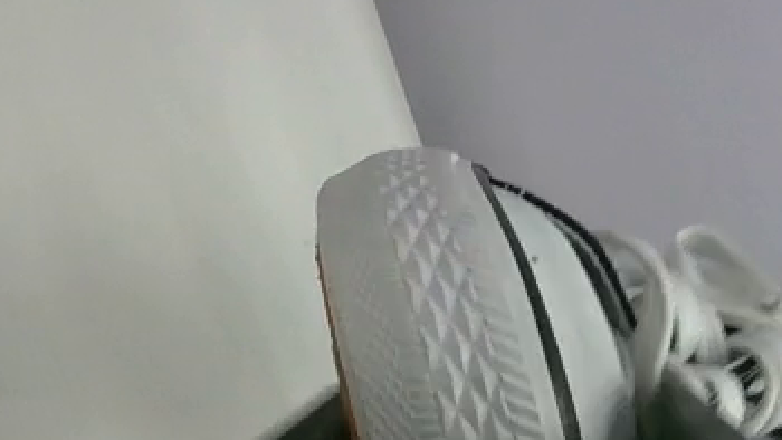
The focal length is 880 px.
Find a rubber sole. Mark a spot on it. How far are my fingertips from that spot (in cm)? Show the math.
Where the fingertips would meet: pixel (508, 407), depth ≈ 14.9 cm
Rubber sole: pixel (443, 369), depth ≈ 10.9 cm
Forward = object depth - fingertip depth = 10.9 - 14.9 = -4.0 cm
Right of the fingertips ≈ -0.8 cm
Down from the fingertips ≈ -1.0 cm
Total distance = √(forward² + right² + down²) = √((-4.0)² + (-0.8)² + (-1.0)²) = 4.2 cm
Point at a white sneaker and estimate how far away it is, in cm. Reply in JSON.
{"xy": [503, 338], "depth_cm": 11.1}
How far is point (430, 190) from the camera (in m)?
0.120
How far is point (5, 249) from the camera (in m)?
0.324
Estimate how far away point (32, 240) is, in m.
0.338
